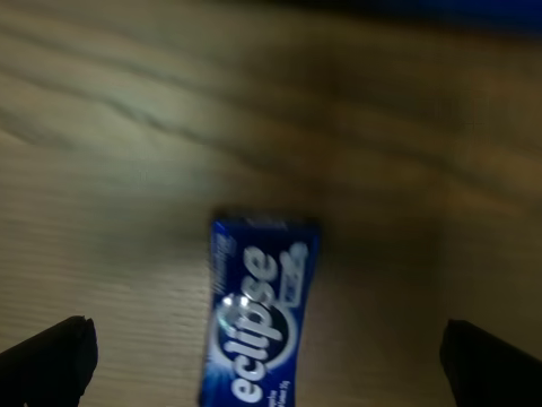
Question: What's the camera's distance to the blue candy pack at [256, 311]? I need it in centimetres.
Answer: That's 12.5 cm.

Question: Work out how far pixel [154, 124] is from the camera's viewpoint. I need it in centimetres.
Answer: Roughly 13.7 cm.

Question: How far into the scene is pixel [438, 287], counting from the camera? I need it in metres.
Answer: It's about 0.155 m away.

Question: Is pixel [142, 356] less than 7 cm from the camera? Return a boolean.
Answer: False

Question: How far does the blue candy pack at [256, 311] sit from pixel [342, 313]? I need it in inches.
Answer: roughly 1.9 in

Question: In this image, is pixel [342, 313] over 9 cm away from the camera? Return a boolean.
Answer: True

